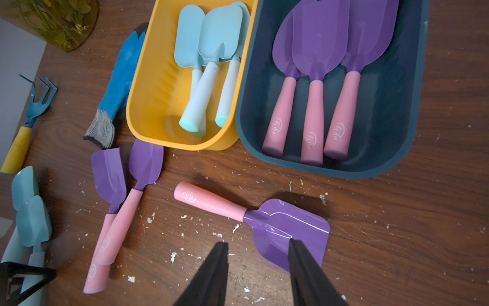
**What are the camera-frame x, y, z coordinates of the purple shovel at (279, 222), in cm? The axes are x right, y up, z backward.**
(3.3, -7.9, -21.2)

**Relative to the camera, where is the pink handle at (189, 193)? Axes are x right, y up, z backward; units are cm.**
(-8.6, -5.1, -23.5)

